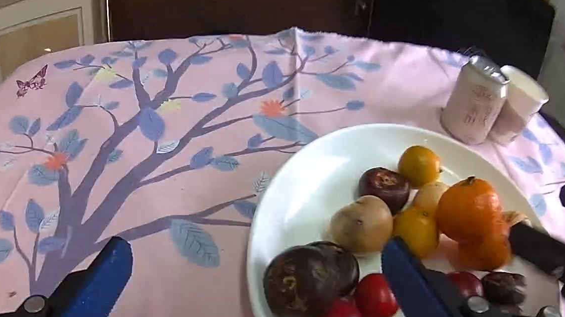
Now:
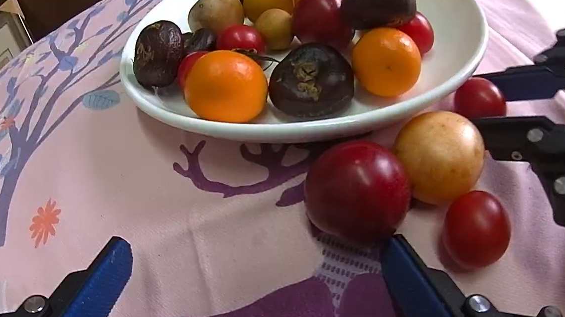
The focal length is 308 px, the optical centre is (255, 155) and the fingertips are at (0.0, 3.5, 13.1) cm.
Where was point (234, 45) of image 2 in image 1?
[378, 311]
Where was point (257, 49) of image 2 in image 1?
[393, 315]
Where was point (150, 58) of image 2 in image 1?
[293, 289]
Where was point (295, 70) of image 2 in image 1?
out of view
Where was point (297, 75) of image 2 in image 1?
out of view
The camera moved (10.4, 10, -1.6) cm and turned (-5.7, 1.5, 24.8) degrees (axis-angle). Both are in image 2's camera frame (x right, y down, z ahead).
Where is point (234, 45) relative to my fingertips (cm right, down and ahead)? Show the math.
In image 1: (378, 311)
Lens distortion: too large to triangulate
Depth ≈ 17.2 cm
Right of the camera ≈ -1.3 cm
Down from the camera ≈ -6.5 cm
From the fingertips = (right, down, depth) − fingertips = (-1.3, -6.5, 17.2) − (0.0, 3.5, 13.1) = (-1.3, -10.0, 4.1) cm
If I closed now, would that point be between the fingertips? no
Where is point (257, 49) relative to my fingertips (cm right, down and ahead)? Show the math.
In image 1: (393, 315)
Lens distortion: too large to triangulate
Depth ≈ 17.4 cm
Right of the camera ≈ 0.1 cm
Down from the camera ≈ -6.3 cm
From the fingertips = (right, down, depth) − fingertips = (0.1, -6.3, 17.4) − (0.0, 3.5, 13.1) = (0.1, -9.8, 4.3) cm
If I closed now, would that point be between the fingertips? no
